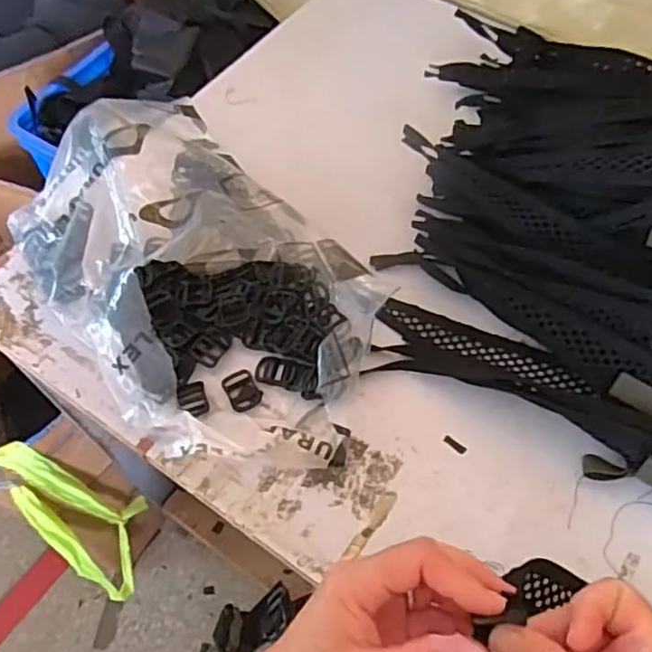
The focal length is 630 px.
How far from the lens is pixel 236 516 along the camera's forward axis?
18.93 inches

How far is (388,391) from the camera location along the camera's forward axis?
1.736 feet

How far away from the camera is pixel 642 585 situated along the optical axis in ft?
1.44

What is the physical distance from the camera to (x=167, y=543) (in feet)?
3.89

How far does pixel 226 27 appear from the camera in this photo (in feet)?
3.36

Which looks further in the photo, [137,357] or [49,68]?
[49,68]

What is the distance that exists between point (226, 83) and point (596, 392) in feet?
1.79

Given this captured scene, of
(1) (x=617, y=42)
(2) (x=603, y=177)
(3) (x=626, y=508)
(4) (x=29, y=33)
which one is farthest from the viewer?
(4) (x=29, y=33)

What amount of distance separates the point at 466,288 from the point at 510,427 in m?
0.13

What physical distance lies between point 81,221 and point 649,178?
0.50 m

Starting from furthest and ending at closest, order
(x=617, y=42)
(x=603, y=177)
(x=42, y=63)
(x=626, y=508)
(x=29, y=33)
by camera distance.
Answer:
(x=29, y=33) → (x=42, y=63) → (x=617, y=42) → (x=603, y=177) → (x=626, y=508)

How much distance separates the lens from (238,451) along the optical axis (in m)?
0.50

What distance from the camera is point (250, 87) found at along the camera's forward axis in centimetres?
75.4

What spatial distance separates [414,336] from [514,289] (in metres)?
0.09

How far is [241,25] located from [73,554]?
871 mm

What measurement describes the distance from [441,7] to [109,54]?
22.89 inches

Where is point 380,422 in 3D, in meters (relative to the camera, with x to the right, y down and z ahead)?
(0.044, 0.079, 0.515)

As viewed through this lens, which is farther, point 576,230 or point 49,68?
point 49,68

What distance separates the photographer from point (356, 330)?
54.9cm

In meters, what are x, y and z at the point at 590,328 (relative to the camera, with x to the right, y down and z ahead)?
(0.212, 0.002, 0.505)

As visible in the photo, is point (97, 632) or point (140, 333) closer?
point (140, 333)

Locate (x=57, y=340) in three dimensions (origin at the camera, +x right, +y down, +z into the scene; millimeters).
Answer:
(-249, 13, 582)

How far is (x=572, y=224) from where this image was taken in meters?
0.54
